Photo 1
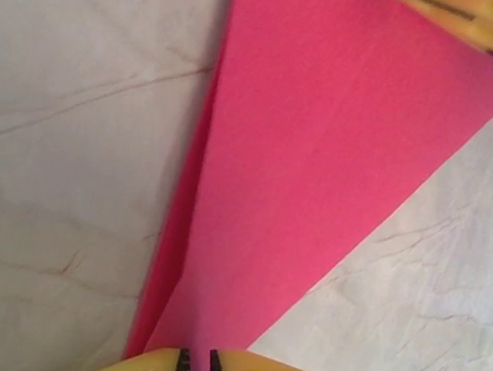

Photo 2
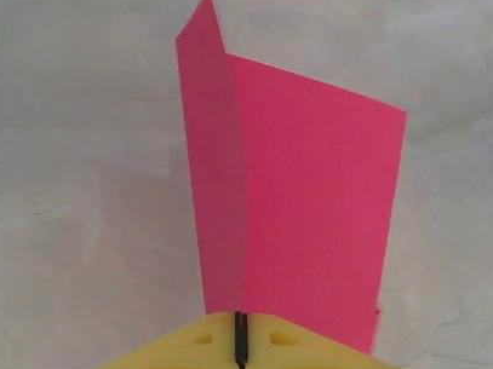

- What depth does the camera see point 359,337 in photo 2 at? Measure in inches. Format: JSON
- {"result_in": 9.7}
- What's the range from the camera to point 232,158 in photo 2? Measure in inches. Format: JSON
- {"result_in": 9.0}
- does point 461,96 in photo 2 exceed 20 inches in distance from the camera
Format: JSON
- {"result": false}
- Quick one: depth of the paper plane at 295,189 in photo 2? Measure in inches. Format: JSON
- {"result_in": 9.5}
